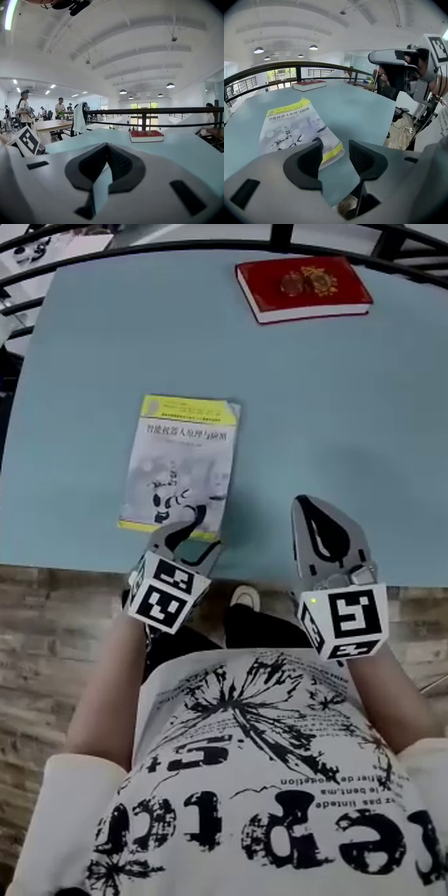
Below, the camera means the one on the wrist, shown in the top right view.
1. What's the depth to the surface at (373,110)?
12 in.
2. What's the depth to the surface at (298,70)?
27 in.
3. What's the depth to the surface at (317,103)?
13 in.
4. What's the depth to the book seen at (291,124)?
7 in.
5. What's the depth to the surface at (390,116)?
11 in.
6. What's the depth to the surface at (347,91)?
21 in.
